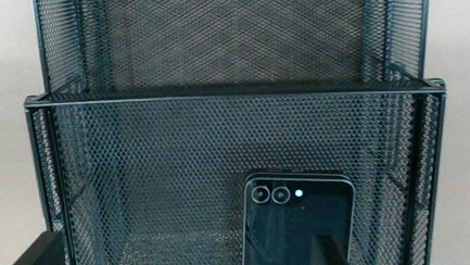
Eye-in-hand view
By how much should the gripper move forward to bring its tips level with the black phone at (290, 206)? 4.1 in.
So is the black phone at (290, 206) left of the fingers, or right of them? Right.
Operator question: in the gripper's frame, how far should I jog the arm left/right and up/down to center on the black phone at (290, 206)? 2.3 in to the right, then 1.1 in down.
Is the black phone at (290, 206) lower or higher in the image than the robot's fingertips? Higher.
